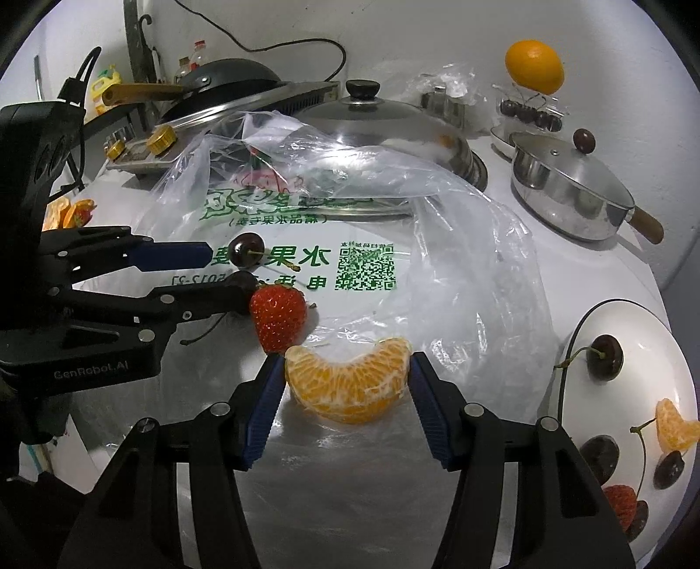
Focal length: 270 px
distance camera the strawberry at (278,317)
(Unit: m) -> 0.139 m
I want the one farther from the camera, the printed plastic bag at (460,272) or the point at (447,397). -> The printed plastic bag at (460,272)
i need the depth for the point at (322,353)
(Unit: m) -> 0.147 m
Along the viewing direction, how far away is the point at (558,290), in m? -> 0.167 m
